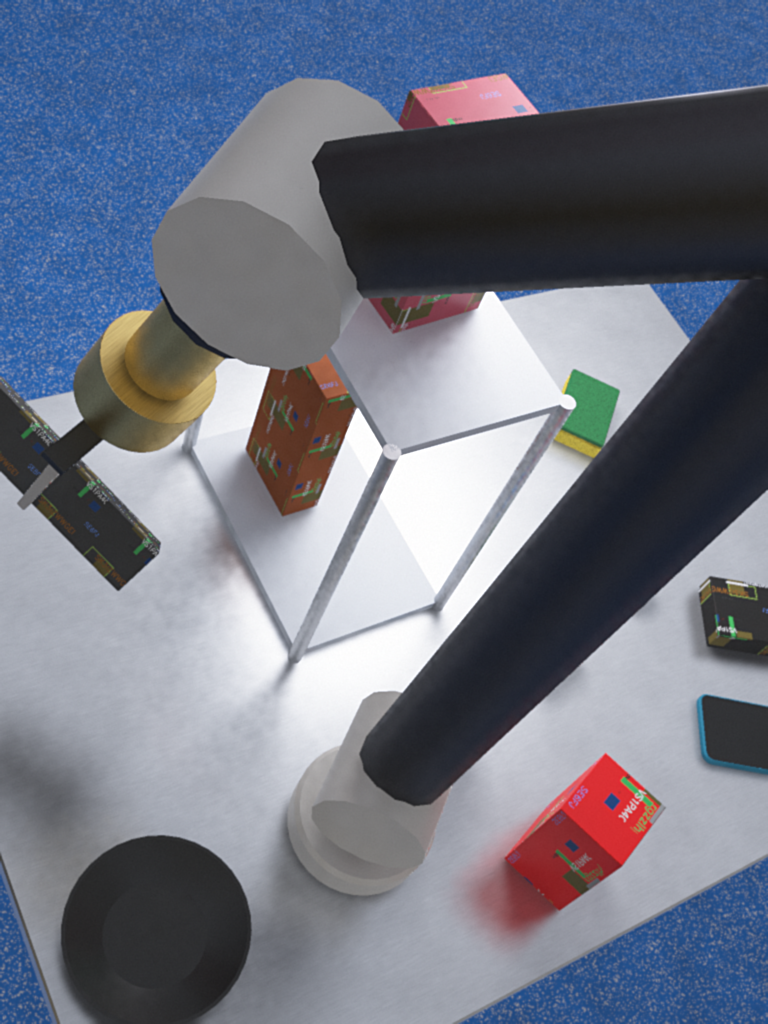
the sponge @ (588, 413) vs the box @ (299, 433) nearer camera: The box
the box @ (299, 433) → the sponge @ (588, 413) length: 39.4 cm
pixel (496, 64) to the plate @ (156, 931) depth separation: 197.6 cm
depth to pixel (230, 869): 94.6 cm
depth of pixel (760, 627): 122.2 cm
